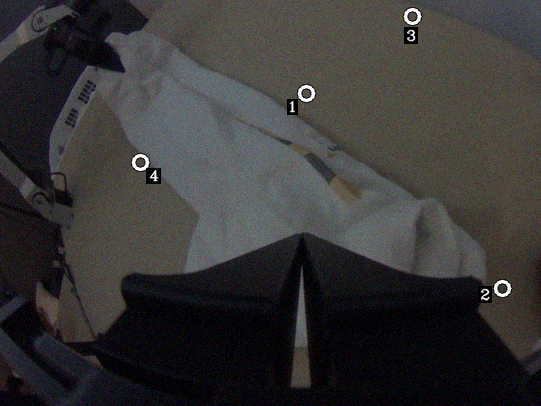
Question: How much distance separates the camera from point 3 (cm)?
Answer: It's about 22.0 cm away.

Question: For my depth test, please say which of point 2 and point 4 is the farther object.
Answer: Point 4, I'd say.

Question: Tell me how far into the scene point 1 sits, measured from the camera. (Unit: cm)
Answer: Around 26.4 cm.

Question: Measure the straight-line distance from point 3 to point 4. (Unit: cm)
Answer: Roughly 44.8 cm.

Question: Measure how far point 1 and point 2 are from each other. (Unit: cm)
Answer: The distance is about 27.9 cm.

